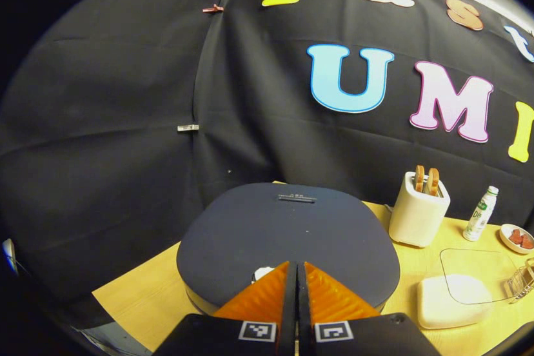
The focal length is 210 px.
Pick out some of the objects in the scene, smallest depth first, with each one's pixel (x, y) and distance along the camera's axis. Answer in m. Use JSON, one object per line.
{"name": "white box", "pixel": [416, 218], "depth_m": 0.437}
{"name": "colorful letter", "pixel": [326, 89], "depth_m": 0.701}

